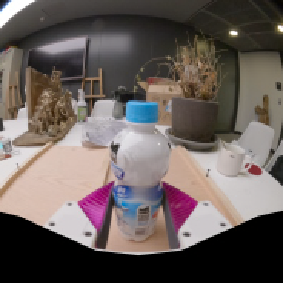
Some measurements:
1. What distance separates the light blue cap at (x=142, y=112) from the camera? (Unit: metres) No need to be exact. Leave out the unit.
0.10
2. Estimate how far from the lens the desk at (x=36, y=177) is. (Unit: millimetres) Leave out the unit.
280
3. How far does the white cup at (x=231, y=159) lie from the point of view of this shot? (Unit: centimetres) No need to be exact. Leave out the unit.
33
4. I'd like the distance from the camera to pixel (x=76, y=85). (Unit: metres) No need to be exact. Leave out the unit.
2.24
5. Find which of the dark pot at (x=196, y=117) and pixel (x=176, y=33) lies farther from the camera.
pixel (x=176, y=33)
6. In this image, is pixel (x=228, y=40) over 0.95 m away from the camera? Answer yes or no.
yes
